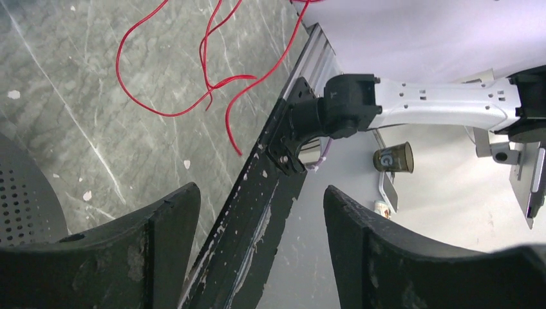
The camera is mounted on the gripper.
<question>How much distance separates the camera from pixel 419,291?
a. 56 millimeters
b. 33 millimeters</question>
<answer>a</answer>
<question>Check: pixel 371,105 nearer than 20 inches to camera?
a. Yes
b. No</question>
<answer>a</answer>
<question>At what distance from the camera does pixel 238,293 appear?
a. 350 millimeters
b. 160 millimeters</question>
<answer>a</answer>
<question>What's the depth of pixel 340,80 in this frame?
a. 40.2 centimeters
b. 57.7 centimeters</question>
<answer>a</answer>
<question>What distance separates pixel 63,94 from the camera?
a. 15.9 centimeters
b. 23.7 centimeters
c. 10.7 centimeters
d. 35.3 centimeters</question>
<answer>b</answer>
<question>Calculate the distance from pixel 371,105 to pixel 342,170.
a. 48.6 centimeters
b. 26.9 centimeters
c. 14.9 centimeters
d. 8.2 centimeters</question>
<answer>b</answer>
